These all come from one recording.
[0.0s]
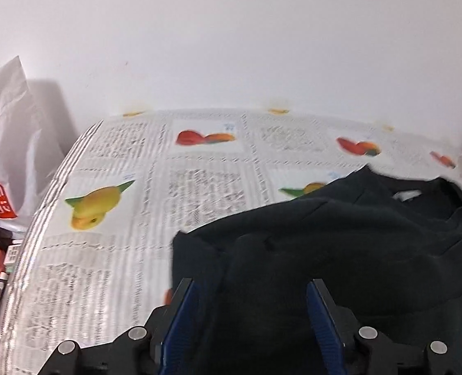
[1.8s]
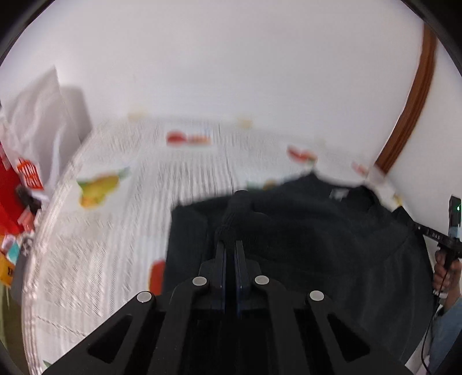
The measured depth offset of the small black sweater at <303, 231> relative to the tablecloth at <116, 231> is 2.9 cm.
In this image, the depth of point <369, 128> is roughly 42.2 cm.
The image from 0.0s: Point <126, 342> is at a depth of 6.6 cm.
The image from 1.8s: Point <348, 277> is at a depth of 14.9 cm.
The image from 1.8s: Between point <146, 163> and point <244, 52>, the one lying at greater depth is point <244, 52>.
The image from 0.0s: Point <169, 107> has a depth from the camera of 40.3 cm.
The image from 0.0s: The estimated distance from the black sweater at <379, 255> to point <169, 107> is 36.9 cm.
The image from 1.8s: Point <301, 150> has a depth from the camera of 35.9 cm.
